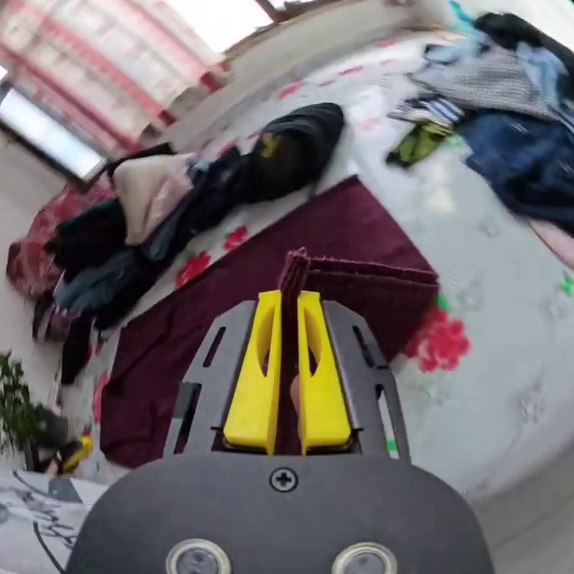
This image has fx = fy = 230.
**Tell me the distance between the camera and the point at (215, 474).
A) 6.2 cm
B) 4.1 cm**
B)

**Please tell me the depth of the point at (381, 481) as seen from the camera.
A) 4.0 cm
B) 0.8 cm
C) 1.8 cm
D) 0.4 cm**
A)

**How far off is the point at (334, 476) from whoever took this picture?
A) 8.0 cm
B) 4.2 cm**
B)

**Distance of the point at (399, 474) from camera < 7 cm?
A) Yes
B) No**
A)

